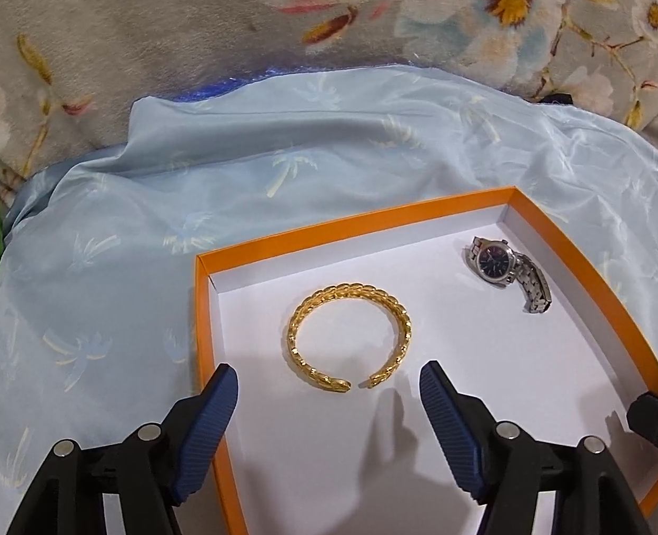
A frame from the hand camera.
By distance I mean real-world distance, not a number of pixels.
<question>Compute the norm of the vector from the point at 207,409 to the point at 241,77. Reply in plain English.</question>
<answer>The estimated distance from the point at 241,77 to the point at 207,409 is 290 millimeters.</answer>
<question>What distance is the point at 514,241 from the camera at? Reply in plain English.</question>
<answer>The distance from the camera to the point at 514,241 comes out to 196 millimeters.</answer>
<question>Please determine how far apart the point at 413,320 and the point at 328,383 are. Reply in plain English.</question>
<answer>As the crow flies, the point at 413,320 to the point at 328,383 is 55 millimeters.</answer>
<question>how far is it the point at 346,77 to the point at 537,365
Reply in plain English.</question>
<answer>Straight-line distance, the point at 346,77 to the point at 537,365: 266 millimeters.</answer>
